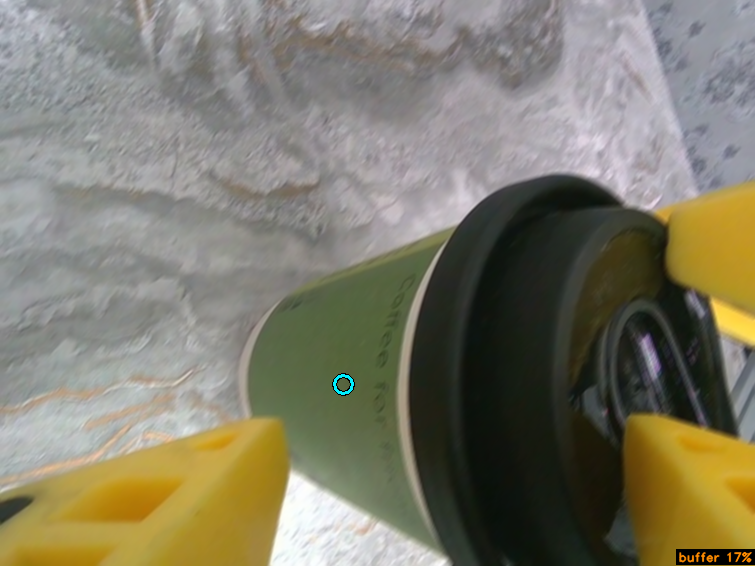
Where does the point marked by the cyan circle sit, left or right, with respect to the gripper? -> left
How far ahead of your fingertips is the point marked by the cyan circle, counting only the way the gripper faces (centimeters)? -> 1.8 cm
